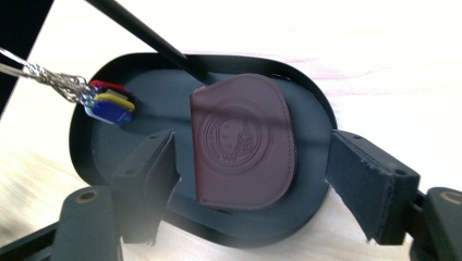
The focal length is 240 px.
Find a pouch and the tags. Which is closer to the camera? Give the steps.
Pouch: pixel (243, 141), depth ~ 18.5 cm
Tags: pixel (108, 107), depth ~ 24.8 cm
Comparison: 18.5 < 24.8
Closer to the camera: pouch
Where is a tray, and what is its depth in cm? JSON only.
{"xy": [98, 158], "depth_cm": 29.0}
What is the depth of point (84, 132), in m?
0.295
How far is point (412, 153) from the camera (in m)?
0.164
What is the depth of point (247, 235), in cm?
19.4
